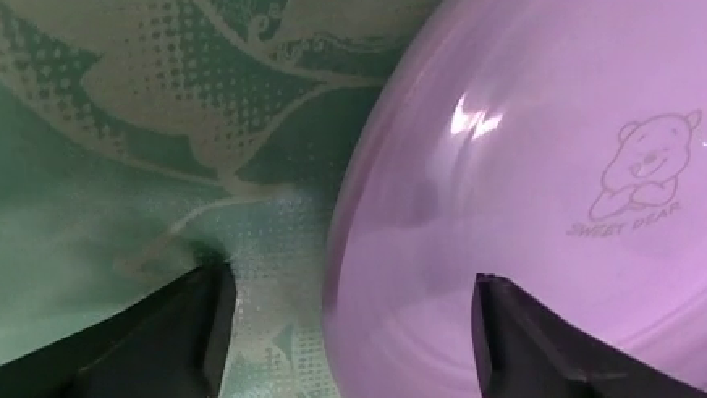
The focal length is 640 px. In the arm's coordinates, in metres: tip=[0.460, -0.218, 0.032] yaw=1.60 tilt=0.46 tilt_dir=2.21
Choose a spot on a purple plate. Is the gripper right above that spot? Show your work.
Purple plate: at (635, 123)
Spot straight below the gripper: (347, 285)
Offset right in the picture ≈ 0.082 m
Offset up in the picture ≈ 0.025 m
Picture right, in the arm's axes = (cos(yaw), sin(yaw)) = (cos(1.60), sin(1.60)) = (-0.029, 1.000)
Picture up, in the arm's axes = (-sin(yaw), cos(yaw)) = (-1.000, -0.029)
Move = offset right × picture right + offset up × picture up = 0.082 × (-0.029, 1.000) + 0.025 × (-1.000, -0.029) = (-0.027, 0.081) m
New position = tip + move = (0.460, -0.218) + (-0.027, 0.081) = (0.433, -0.137) m
Distance to move = √((-0.027)² + 0.081²) = 0.085 m
Lined up (within 0.02 m)? 0.085 ≥ 0.02, so no
